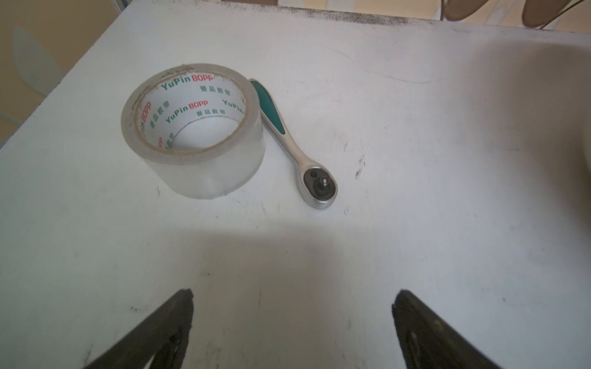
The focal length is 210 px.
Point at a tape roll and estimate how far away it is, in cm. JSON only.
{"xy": [191, 127], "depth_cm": 19.9}
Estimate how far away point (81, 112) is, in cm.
20.4
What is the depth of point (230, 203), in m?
0.165
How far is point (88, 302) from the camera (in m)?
0.130
